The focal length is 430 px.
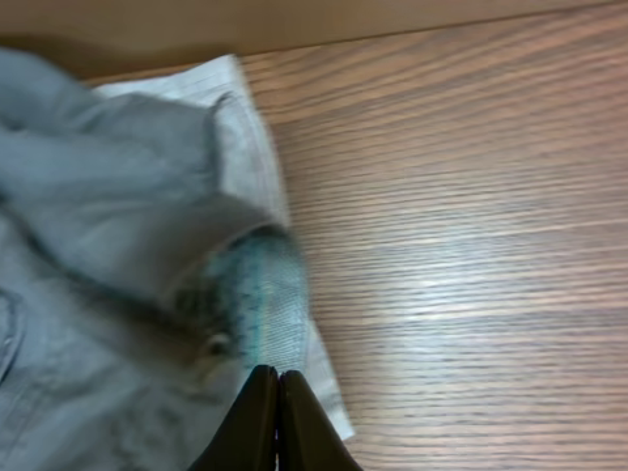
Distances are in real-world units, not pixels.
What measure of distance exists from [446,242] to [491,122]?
2.85 inches

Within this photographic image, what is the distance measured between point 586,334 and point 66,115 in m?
0.278

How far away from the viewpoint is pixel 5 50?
0.592 ft

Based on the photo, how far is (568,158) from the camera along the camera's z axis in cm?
24.1

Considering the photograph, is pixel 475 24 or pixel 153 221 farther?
pixel 475 24

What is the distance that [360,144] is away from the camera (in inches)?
9.81

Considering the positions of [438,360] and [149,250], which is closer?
[149,250]

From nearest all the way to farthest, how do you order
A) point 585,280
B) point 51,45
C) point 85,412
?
point 85,412, point 51,45, point 585,280

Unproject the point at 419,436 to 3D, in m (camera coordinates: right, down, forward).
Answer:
(0.056, 0.108, 0.232)

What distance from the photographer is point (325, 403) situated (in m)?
0.212

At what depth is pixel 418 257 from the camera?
241 millimetres

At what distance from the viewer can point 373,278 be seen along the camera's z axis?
241 mm

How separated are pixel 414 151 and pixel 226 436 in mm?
212

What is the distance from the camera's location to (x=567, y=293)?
234 mm

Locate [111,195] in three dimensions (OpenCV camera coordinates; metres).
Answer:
(-0.090, -0.018, 0.181)

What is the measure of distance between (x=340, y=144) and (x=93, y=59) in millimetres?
151

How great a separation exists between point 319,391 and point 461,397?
0.255 feet

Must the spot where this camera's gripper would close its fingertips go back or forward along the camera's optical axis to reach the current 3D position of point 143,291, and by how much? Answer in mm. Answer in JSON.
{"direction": "forward", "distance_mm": 83}

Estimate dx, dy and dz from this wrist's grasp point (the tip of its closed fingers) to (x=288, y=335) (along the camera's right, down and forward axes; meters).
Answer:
(-0.002, 0.006, 0.076)

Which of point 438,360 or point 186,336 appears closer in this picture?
point 186,336

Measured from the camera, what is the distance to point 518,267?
23.7cm

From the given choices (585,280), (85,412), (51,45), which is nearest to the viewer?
(85,412)

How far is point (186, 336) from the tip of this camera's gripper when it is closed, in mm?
101

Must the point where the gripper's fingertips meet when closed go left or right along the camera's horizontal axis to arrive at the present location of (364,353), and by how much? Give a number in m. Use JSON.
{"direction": "right", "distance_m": 0.036}

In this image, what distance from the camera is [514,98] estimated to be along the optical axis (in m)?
0.246

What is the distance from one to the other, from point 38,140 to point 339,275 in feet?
0.533

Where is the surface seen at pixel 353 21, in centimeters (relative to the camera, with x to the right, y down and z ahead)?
(2.1, -11.5, 23.1)
